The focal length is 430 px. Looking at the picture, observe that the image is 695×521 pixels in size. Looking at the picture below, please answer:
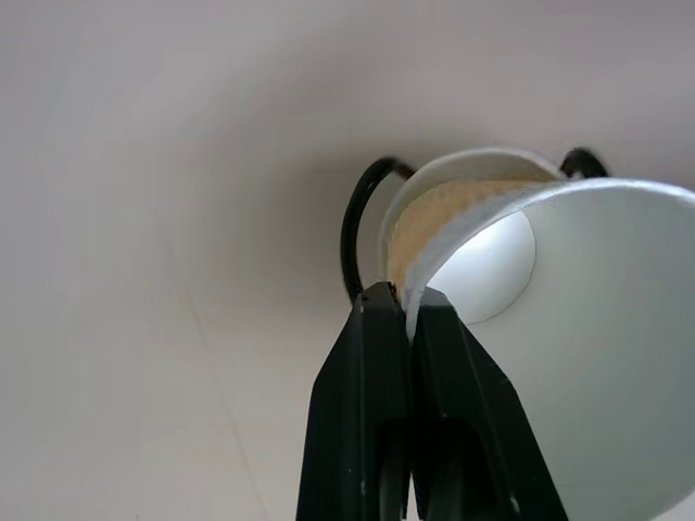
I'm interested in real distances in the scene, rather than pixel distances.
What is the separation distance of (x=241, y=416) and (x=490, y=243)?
10.05 inches

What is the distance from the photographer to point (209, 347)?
1.101 ft

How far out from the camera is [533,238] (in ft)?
0.540

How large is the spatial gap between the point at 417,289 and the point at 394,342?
0.012 meters

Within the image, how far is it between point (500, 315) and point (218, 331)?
0.746 feet

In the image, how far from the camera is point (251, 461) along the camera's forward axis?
338mm

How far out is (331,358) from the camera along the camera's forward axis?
68 mm

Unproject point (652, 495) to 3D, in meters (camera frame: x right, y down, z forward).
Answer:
(0.063, 0.048, 0.087)

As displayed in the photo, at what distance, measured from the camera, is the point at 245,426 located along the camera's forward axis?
1.107 ft

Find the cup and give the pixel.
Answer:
(585, 327)

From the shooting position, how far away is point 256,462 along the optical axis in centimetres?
33.7

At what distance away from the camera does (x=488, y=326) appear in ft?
0.573

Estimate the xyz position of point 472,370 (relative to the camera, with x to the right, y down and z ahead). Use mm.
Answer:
(19, 16, 64)

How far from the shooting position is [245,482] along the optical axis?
1.123 feet

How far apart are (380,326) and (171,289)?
0.293 metres
